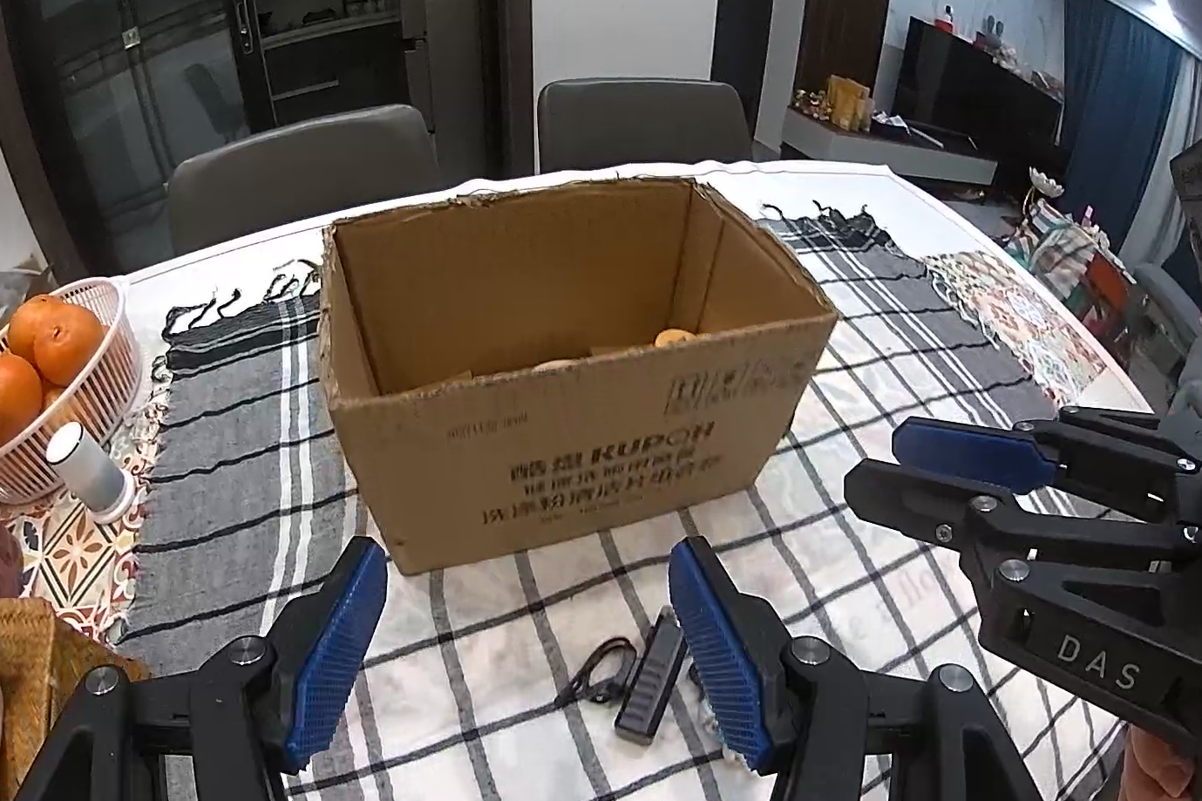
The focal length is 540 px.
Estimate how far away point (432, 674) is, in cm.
25.5
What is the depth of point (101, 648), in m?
0.201
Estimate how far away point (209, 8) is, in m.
0.917
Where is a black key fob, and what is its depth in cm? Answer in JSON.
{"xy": [652, 676], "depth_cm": 22.8}
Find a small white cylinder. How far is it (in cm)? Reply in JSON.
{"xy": [90, 467], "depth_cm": 28.6}
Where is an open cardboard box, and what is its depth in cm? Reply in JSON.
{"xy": [578, 428], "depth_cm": 22.4}
